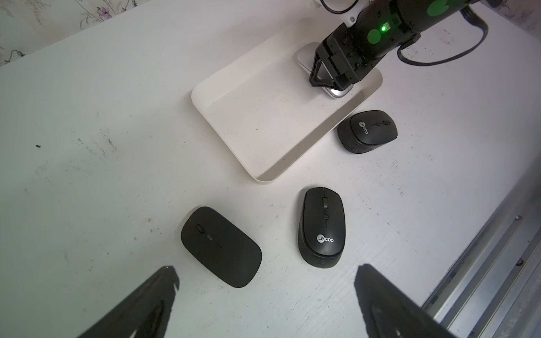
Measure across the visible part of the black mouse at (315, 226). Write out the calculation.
Real size ≈ 5.9 cm
Edges: (299, 225), (345, 229)
Size in pixels = √((345 − 299)² + (229 − 225)²) = 46 px
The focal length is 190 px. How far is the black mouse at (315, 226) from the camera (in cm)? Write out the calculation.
Depth = focal length × real size / size in pixels = 190 × 5.9 / 46 = 24.4 cm
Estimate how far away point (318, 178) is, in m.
0.294
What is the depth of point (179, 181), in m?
0.286
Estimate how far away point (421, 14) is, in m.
0.178
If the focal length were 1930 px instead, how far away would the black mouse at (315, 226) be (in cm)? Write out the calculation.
Depth = focal length × real size / size in pixels = 1930 × 5.9 / 46 = 247.5 cm
